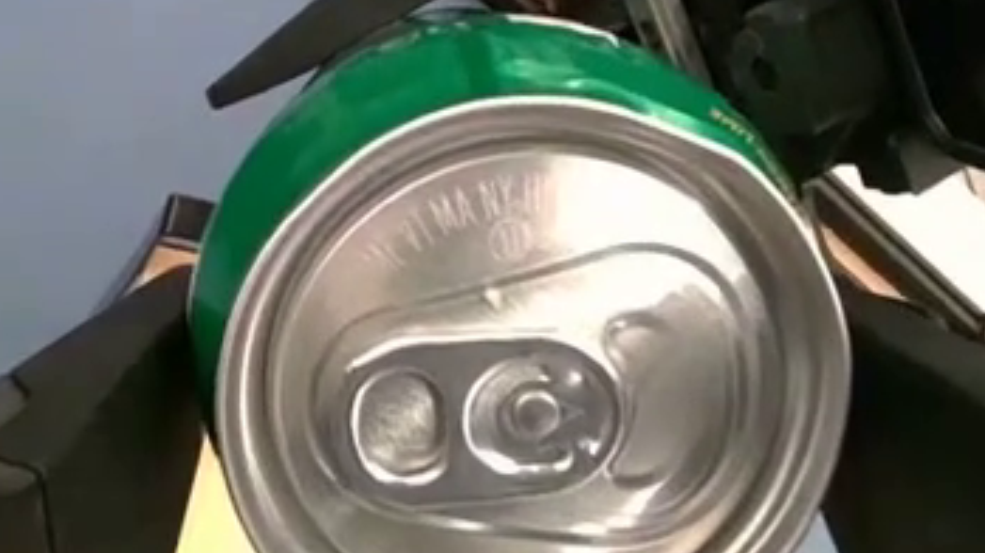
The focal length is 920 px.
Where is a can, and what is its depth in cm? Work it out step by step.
Pixel: (520, 334)
Edges: (193, 334), (845, 334)
Apparent size = 845 - 193 = 652 px
Actual size ≈ 6.0 cm
Depth = focal length · actual size / apparent size = 920 · 6.0 / 652 = 8.5 cm
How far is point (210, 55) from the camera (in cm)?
44.5
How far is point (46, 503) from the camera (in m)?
0.064
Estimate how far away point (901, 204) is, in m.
0.604
